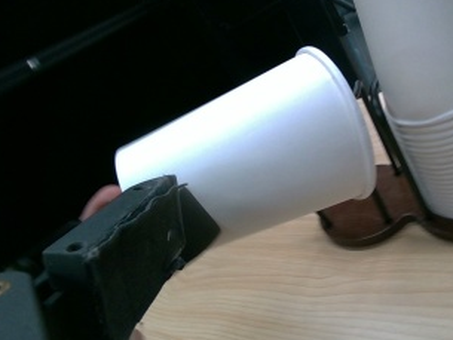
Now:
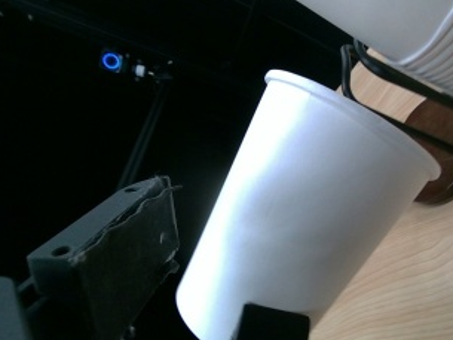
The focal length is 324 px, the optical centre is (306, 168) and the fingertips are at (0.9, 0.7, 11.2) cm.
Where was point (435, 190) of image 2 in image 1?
[350, 235]
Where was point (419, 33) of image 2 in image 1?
[425, 109]
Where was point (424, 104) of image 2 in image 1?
[383, 166]
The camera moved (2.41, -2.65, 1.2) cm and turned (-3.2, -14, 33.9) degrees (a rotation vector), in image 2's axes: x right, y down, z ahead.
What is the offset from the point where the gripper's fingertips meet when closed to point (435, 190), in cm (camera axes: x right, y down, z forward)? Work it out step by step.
Same point in image 1: (350, 235)
Lens distortion: small
Corrected for the turn = (350, 235) rotated by (3.2, 14, -33.9) degrees = (458, 160)
Parallax in y = 160 − 190 = -30 px
Pixels from centre = 160 − 168 = -8 px
Depth = (focal length × move down − pixels from centre × move ahead) / parallax = (324 × (-2.65) − (-8) × 1.2) / (-30) = (-858.6 − (-9.6)) / (-30) = -849 / (-30) = 28.3 cm
Right of the camera = (x − centre x) × depth / focal length = (435 − 306) × 28.3 / 324 = 11.3 cm
Down from the camera = (y − centre y) × depth / focal length = (190 − 168) × 28.3 / 324 = 1.9 cm
From the fingertips = (right, down, depth) − fingertips = (11.3, 1.9, 28.3) − (0.9, 0.7, 11.2) = (10.4, 1.2, 17.1) cm
Would closing now pinch that exact spot? no
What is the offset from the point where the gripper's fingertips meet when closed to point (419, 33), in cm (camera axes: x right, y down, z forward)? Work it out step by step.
Same point in image 1: (425, 109)
Lens distortion: small
Corrected for the turn = (425, 109) rotated by (3.2, 14, -33.9) degrees = (454, -6)
Parallax in y = -6 − 33 = -39 px
Pixels from centre = -6 − 168 = -174 px
Depth = (focal length × move down − pixels from centre × move ahead) / parallax = (324 × (-2.65) − (-174) × 1.2) / (-39) = (-858.6 − (-208.8)) / (-39) = -649.8 / (-39) = 16.7 cm
Right of the camera = (x − centre x) × depth / focal length = (419 − 306) × 16.7 / 324 = 5.8 cm
Down from the camera = (y − centre y) × depth / focal length = (33 − 168) × 16.7 / 324 = -7.0 cm
From the fingertips = (right, down, depth) − fingertips = (5.8, -7.0, 16.7) − (0.9, 0.7, 11.2) = (4.9, -7.7, 5.5) cm
Would closing now pinch that exact spot? no
